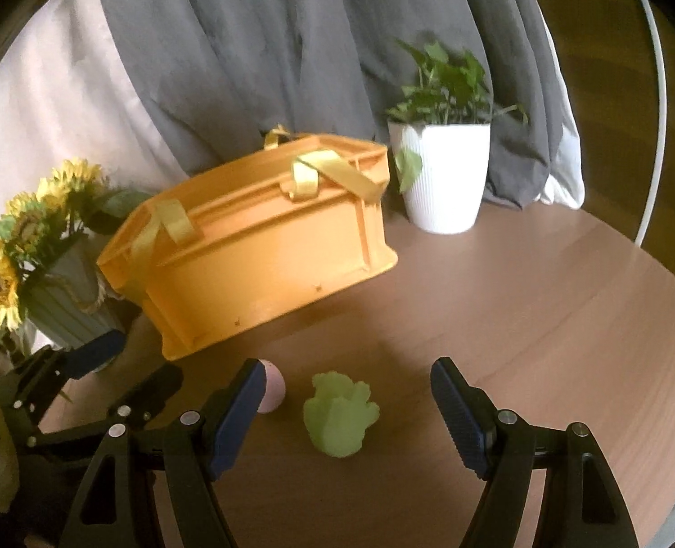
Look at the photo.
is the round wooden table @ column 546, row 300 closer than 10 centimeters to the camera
No.

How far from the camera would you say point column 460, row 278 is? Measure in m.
0.288 meters.

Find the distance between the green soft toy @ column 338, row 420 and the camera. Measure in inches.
5.9 inches.

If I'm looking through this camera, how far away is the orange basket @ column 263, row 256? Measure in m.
0.250 meters.

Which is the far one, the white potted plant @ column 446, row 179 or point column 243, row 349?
The white potted plant @ column 446, row 179.

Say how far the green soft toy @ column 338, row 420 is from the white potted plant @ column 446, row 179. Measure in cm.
28.6 centimeters.

